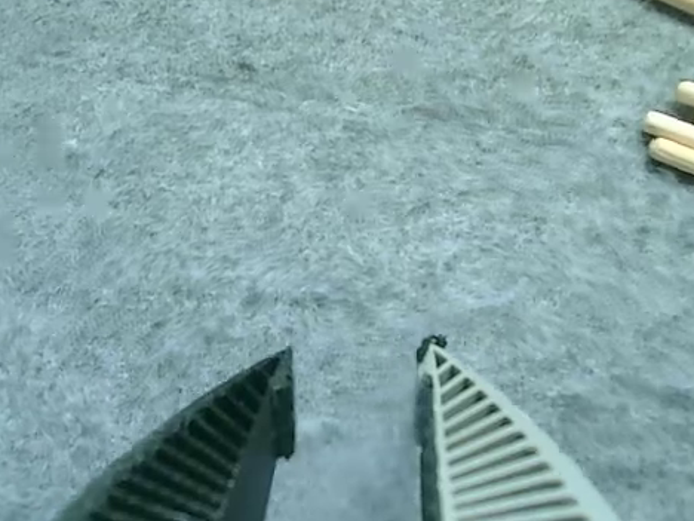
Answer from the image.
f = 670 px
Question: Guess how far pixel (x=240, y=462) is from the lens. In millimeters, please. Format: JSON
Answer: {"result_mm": 99}

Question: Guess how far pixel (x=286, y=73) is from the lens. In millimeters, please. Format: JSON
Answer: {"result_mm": 211}

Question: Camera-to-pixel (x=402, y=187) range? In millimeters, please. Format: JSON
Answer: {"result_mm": 187}

